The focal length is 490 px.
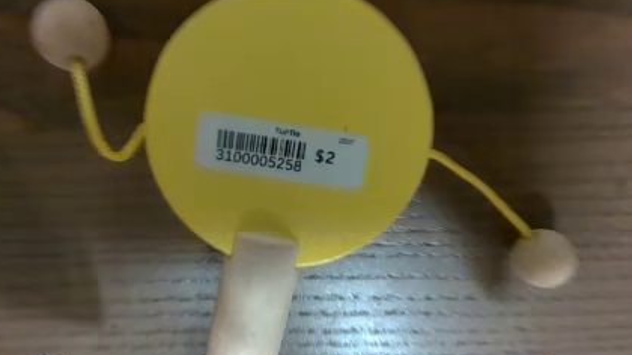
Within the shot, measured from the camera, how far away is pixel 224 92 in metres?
0.082

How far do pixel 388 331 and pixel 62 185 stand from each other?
0.077 meters

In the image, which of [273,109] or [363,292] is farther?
[363,292]

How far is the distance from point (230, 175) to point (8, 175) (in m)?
0.047

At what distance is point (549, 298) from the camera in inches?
4.36

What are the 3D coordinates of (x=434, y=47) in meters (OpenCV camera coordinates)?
(0.021, -0.024, 0.092)

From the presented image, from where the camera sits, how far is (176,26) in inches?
3.47

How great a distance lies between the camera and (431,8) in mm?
90

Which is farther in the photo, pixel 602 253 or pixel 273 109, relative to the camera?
pixel 602 253

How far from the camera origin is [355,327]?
109 millimetres

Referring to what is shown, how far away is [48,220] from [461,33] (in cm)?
8.8

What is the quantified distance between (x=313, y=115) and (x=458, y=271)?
5.0 centimetres

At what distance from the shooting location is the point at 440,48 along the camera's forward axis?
0.092 metres

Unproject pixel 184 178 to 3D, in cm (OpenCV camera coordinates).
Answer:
(-2.3, 0.0, 8.5)

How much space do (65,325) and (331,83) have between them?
0.080 m

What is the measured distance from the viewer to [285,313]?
9.3cm

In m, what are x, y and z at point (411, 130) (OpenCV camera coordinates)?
(0.016, -0.008, 0.086)

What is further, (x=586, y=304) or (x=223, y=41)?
(x=586, y=304)

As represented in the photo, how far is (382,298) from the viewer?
0.108 meters

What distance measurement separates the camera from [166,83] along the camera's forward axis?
8.1 cm
